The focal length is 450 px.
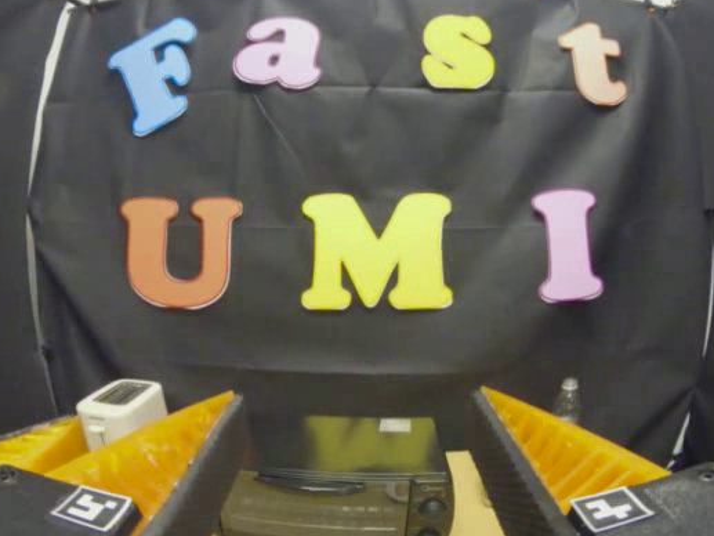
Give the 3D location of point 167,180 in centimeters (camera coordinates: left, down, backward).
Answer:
(45.8, -23.2, -98.0)

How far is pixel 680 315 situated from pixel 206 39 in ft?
5.02

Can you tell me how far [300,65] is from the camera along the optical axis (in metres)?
1.00

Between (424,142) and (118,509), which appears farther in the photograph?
(424,142)

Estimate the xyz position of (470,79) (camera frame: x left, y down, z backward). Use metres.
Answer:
(-0.296, -0.547, -1.023)

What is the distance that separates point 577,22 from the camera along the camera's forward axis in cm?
102.8

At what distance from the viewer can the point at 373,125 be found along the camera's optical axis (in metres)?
1.02

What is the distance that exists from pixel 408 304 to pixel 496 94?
650 mm

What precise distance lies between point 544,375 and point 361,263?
1.799ft

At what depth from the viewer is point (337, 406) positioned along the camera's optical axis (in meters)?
0.99

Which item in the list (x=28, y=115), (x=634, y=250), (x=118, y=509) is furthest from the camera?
(x=634, y=250)

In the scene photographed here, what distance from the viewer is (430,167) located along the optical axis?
1.03 metres

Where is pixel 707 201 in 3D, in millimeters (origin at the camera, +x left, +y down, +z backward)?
(-986, -182, -938)

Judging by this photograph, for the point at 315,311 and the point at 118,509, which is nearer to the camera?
the point at 118,509

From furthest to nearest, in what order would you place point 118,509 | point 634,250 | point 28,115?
point 634,250 > point 28,115 > point 118,509

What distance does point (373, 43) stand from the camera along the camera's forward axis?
3.320ft

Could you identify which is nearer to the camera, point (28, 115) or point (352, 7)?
point (28, 115)

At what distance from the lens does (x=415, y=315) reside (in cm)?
101.4

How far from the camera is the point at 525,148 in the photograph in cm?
101.7

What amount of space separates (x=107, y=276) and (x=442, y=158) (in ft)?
2.91

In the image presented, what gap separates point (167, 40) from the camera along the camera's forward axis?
0.95 meters

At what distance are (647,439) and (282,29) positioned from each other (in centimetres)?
162.2

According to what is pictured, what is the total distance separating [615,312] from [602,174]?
1.320 ft
